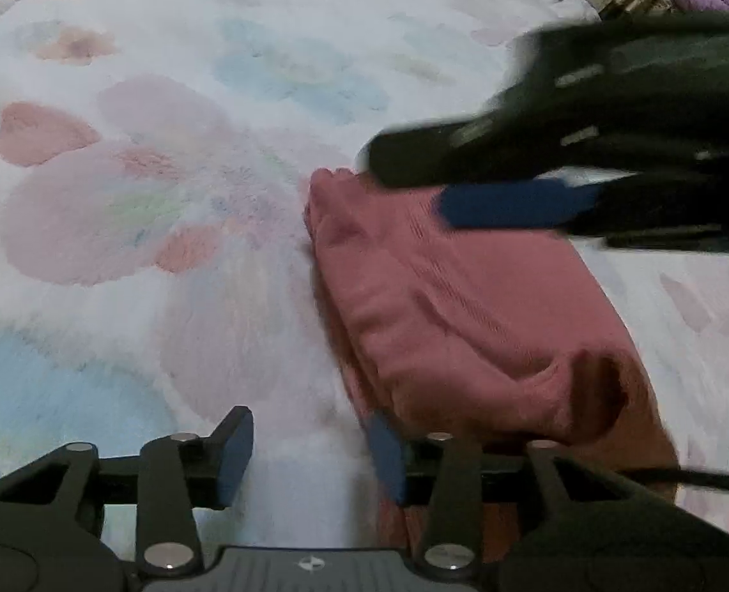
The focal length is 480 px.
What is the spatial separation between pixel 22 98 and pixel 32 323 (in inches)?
7.14

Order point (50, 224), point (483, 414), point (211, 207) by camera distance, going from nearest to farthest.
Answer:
point (483, 414) → point (50, 224) → point (211, 207)

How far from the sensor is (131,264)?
20.3 cm

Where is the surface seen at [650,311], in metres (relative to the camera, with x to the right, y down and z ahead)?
(0.272, 0.014, 0.394)

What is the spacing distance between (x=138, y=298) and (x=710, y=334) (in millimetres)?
551

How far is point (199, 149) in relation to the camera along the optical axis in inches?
10.05

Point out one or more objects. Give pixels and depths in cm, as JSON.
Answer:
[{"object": "floral blanket", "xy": [130, 89], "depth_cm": 26.7}, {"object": "pink garment", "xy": [468, 312], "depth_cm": 19.5}]

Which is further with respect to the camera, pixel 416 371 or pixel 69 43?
pixel 69 43

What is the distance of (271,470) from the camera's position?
18.2 cm

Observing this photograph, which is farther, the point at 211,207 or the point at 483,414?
the point at 211,207

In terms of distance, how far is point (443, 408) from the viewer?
0.550 ft

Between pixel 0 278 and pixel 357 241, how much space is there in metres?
0.172

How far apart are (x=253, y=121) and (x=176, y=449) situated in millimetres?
268

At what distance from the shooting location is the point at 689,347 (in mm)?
399

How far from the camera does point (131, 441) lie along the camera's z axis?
0.542 feet

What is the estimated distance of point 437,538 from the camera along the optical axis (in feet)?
0.215

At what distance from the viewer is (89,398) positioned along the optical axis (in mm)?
166

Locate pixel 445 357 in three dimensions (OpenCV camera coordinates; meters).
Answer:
(0.031, 0.023, 0.178)
